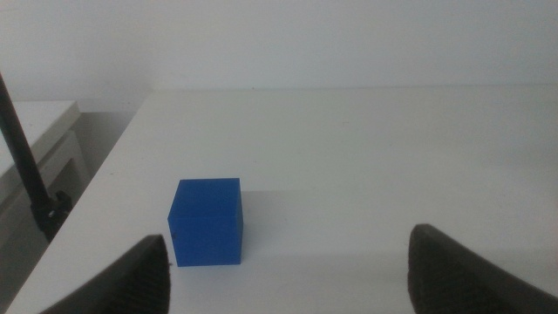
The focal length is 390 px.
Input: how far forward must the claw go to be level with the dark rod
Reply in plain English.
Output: The approach-axis offset between the TCP and the dark rod is 31.1 cm.
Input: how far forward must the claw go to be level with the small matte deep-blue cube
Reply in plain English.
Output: The approach-axis offset between the TCP and the small matte deep-blue cube is 16.0 cm.
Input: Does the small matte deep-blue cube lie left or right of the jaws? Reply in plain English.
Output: To grasp the small matte deep-blue cube, the jaws have to slide left.
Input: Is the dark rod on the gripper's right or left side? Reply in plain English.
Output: Compared with the jaws, the dark rod is off to the left.
